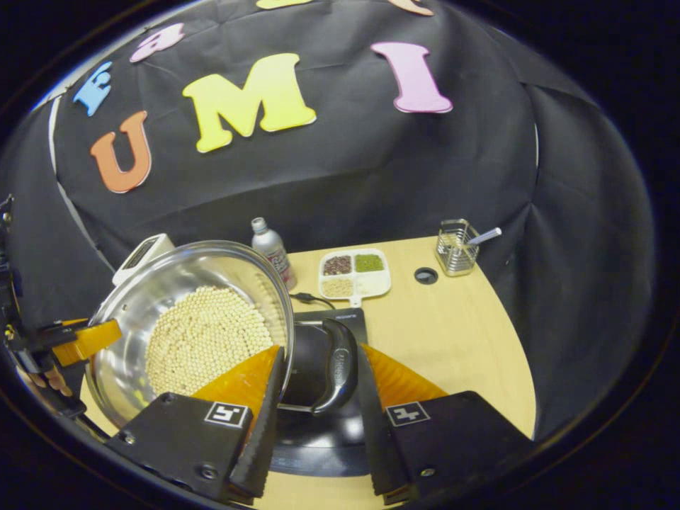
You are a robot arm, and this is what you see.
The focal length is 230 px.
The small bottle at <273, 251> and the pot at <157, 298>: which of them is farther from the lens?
small bottle
